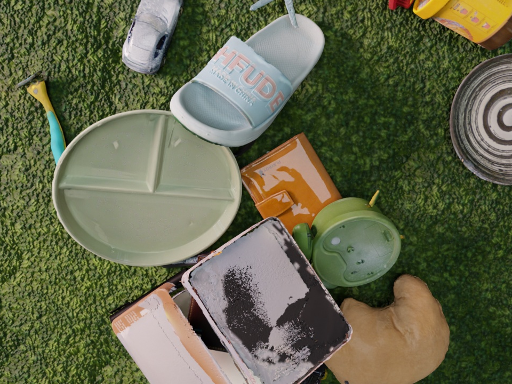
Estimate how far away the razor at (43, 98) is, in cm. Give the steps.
Edges: (28, 77), (64, 149)
Real span parallel to the image plane: about 10.9 cm
Span in pixels = sqrt((64 - 28)^2 + (149 - 77)^2) = 80 px
Focal length: about 490 px
Distance from the camera = focal length * real span / span in pixels = 490 * 10.9 / 80 = 66.8 cm
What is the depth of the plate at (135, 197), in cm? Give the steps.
Edges: (52, 188), (241, 188)
Real span parallel to the image plane: about 24.2 cm
Span in pixels = 241 - 52 = 189 px
Distance from the camera = focal length * real span / span in pixels = 490 * 24.2 / 189 = 62.7 cm
